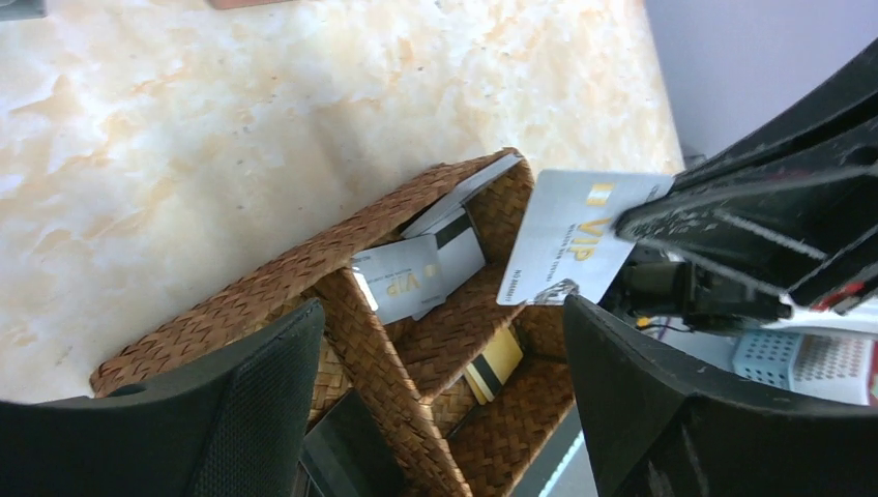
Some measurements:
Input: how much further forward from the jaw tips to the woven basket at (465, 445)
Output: Around 2 cm
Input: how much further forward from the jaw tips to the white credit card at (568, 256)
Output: Around 4 cm
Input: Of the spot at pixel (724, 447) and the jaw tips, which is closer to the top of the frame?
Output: The jaw tips
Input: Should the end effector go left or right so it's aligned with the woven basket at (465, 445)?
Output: Right
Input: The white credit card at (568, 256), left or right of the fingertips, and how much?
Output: 5 cm right
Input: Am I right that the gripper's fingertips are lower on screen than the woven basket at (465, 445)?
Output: No
